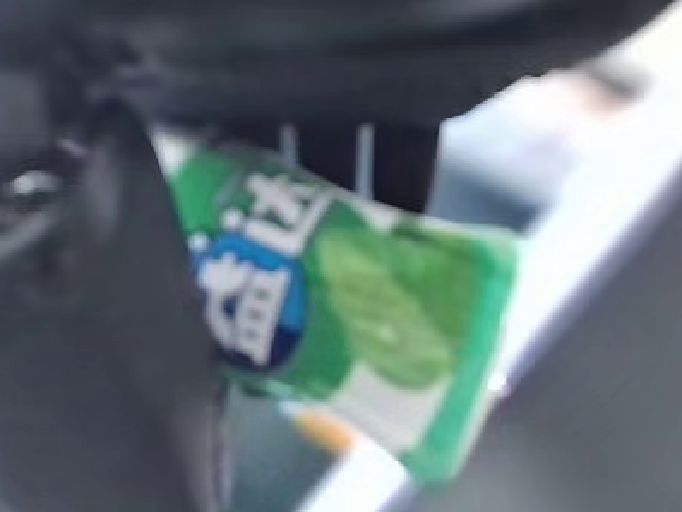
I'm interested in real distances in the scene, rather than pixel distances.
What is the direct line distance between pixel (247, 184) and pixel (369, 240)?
0.9in
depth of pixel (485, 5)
2.0in
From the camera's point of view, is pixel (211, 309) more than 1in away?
Yes
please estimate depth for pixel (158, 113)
3.3in
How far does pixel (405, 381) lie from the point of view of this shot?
3.4in
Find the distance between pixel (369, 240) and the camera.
3.4in
